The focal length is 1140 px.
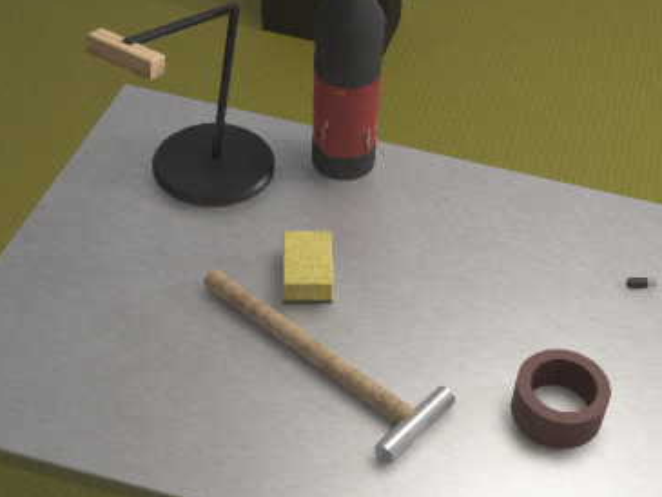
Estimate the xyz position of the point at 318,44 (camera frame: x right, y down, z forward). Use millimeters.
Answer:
(-15, -255, 1438)

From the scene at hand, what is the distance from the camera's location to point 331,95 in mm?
1470

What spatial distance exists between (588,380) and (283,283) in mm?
378

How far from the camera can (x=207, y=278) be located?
1.396m

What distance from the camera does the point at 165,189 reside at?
1524 mm

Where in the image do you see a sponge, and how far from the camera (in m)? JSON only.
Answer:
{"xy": [307, 267], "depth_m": 1.392}

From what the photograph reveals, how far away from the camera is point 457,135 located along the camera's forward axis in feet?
8.643

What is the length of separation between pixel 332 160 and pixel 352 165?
2.8 cm

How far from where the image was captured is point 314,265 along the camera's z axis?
1395 millimetres

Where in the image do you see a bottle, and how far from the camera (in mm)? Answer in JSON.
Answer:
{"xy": [347, 75], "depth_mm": 1442}

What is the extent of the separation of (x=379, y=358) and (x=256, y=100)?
4.783 feet

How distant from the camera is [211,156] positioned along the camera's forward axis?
1560mm

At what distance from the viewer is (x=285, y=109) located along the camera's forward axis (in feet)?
8.789

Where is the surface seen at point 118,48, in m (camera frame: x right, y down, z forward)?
(-0.233, -0.221, 1.281)

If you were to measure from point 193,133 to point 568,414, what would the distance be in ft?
2.216

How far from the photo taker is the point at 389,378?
4.330 ft

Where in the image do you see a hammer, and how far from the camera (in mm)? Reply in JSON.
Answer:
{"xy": [340, 370], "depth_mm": 1296}
